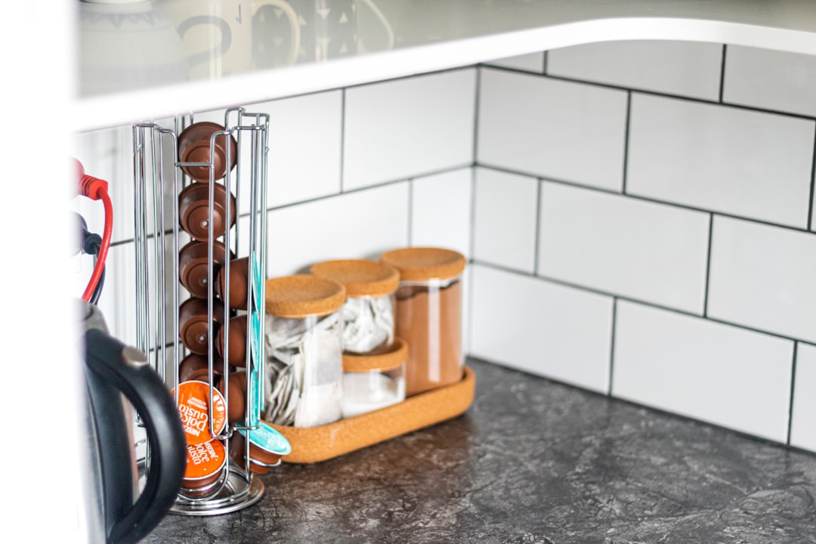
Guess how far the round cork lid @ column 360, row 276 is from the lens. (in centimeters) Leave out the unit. 156.8
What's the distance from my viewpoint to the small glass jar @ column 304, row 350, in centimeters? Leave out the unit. 146.7
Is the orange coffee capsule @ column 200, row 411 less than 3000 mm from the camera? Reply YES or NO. YES.
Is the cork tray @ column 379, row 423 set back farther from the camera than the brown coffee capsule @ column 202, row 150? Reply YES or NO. YES.
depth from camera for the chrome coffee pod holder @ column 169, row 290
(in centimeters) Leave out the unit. 148.5
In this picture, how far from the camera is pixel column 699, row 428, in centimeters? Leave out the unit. 164.9
